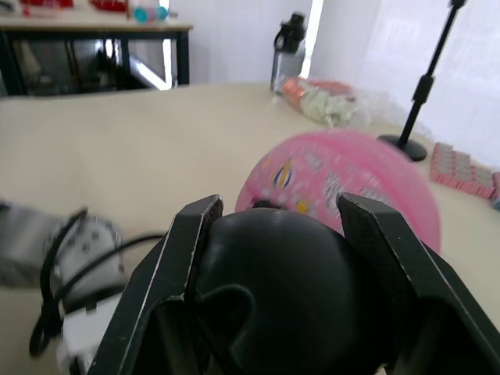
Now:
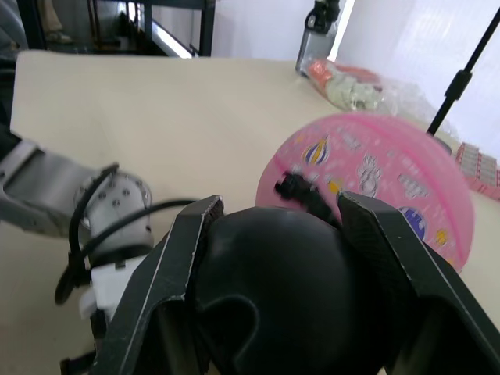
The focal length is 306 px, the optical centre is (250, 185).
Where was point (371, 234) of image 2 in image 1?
on the gripper
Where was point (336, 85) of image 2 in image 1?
[310, 101]
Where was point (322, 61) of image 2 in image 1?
[294, 79]
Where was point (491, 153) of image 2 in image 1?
[464, 149]
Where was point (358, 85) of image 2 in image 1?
[331, 98]
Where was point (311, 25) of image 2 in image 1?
[280, 46]
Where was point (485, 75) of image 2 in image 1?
[449, 76]
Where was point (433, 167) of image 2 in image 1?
[393, 177]
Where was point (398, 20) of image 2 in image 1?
[361, 33]
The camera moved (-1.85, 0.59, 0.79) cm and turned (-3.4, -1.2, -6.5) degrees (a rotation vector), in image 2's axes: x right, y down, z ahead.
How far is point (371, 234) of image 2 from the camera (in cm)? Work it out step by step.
In image 1: it moves with the camera, so can't triangulate
Depth by eye ~ 7.1 cm
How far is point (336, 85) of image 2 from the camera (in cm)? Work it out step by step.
In image 1: (310, 101)
Lens distortion: small
Without the rotation = (310, 101) rotated by (3.4, 1.2, 6.5) degrees = (328, 89)
Shift in x = 328 - 336 = -8 px, too small to triangulate
Depth by eye ~ 70.7 cm
